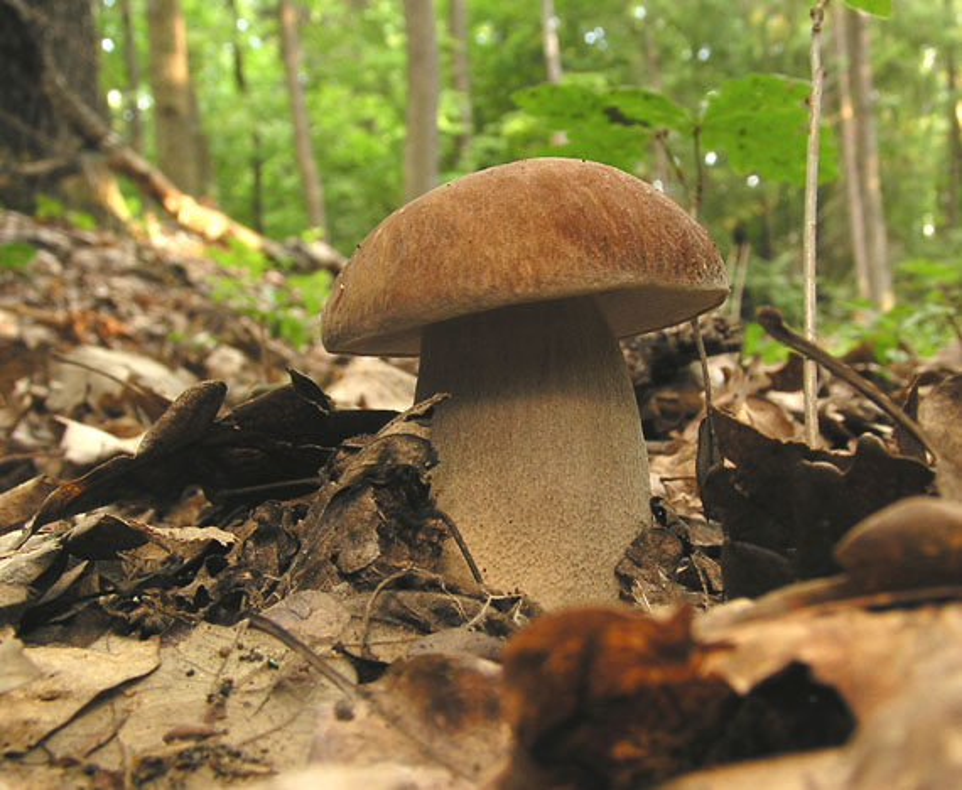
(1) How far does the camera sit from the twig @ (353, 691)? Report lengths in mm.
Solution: 207 mm
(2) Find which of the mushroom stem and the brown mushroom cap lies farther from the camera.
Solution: The mushroom stem
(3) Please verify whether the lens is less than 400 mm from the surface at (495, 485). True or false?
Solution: True
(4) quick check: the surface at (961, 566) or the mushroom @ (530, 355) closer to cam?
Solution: The surface at (961, 566)
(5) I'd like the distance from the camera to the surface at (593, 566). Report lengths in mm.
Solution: 272 mm
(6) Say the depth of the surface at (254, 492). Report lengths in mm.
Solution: 306 mm
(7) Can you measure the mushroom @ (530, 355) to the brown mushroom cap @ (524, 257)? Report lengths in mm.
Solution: 47 mm
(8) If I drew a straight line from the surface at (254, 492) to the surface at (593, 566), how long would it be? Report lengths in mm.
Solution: 105 mm
